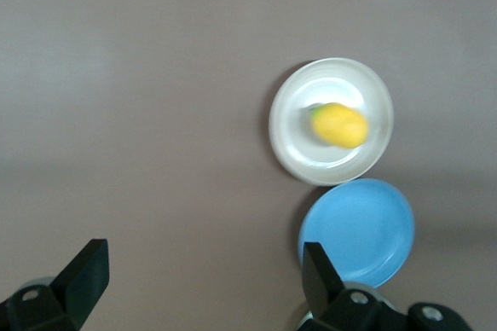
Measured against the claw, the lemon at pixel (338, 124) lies right.
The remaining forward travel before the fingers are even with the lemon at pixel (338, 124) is 312 millimeters.
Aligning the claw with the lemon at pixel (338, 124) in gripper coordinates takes 169 millimeters right and 46 millimeters up.
